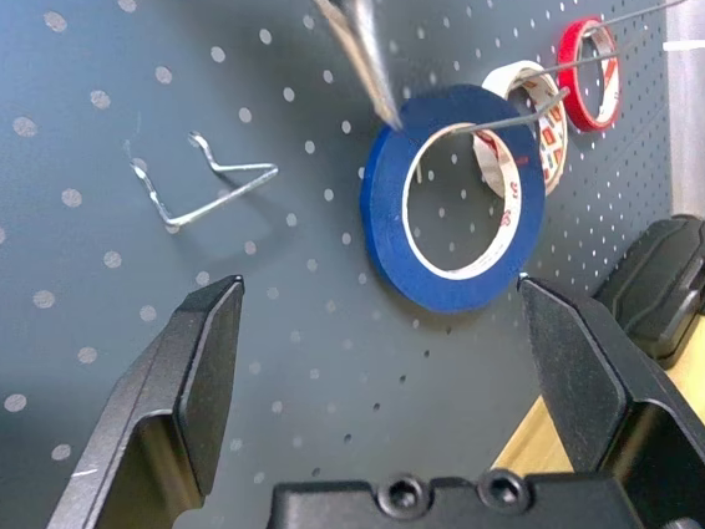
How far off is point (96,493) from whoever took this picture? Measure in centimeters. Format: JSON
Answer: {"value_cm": 6.7}
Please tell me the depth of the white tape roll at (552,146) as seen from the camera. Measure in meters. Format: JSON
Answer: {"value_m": 0.372}
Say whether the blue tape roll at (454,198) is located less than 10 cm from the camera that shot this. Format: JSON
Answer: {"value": false}
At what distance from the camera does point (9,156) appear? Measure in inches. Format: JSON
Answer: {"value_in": 6.2}
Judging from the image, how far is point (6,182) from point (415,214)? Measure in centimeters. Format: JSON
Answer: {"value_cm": 19.6}
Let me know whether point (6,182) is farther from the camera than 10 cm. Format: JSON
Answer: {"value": true}
